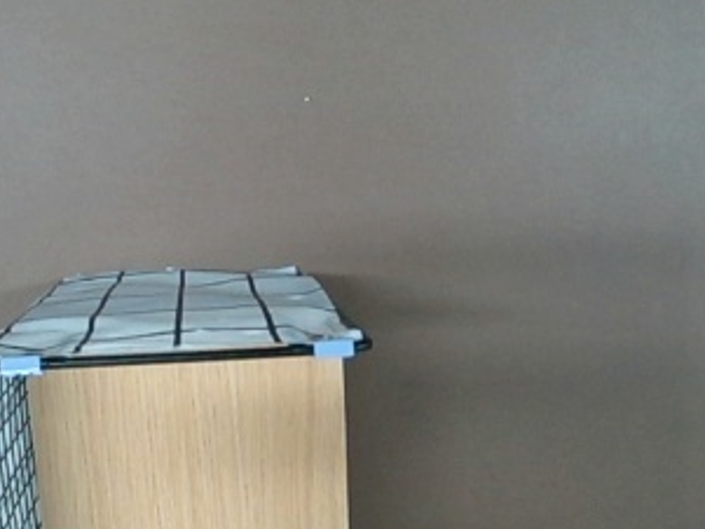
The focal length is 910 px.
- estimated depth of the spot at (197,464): 39 cm.
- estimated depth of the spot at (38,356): 35 cm.
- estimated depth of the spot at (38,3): 54 cm.
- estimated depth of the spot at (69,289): 53 cm.
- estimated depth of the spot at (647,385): 62 cm.
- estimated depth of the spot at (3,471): 35 cm.
